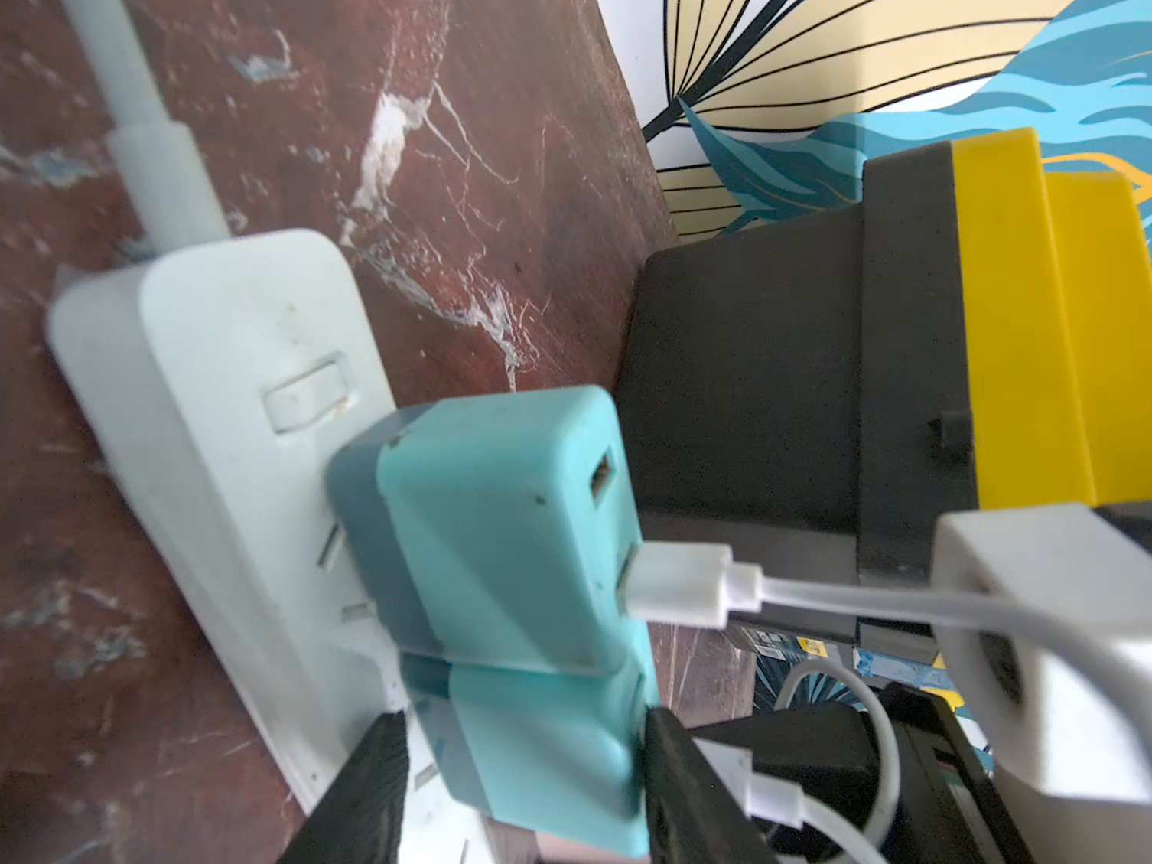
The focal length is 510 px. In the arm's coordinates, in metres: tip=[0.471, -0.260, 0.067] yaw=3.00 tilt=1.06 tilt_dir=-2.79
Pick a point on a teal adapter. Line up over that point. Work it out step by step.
Teal adapter: at (550, 777)
Going straight down, the gripper lands at: (519, 730)
Gap right in the image ≈ 0.000 m
Gap up in the image ≈ -0.005 m
Image right, in the arm's axes = (cos(yaw), sin(yaw)) = (cos(3.00), sin(3.00)) = (-0.990, 0.141)
Image up, in the arm's axes = (-sin(yaw), cos(yaw)) = (-0.141, -0.990)
Move = gap right * image right + gap up * image up = 0.000 * (-0.990, 0.141) + (-0.005) * (-0.141, -0.990) = (0.001, 0.005) m
Target = tip + move = (0.471, -0.260) + (0.001, 0.005) = (0.472, -0.255) m
Distance to move = sqrt(0.001^2 + 0.005^2) = 0.005 m
Lined up before moving (within 0.02 m)? 0.005 < 0.02, so yes
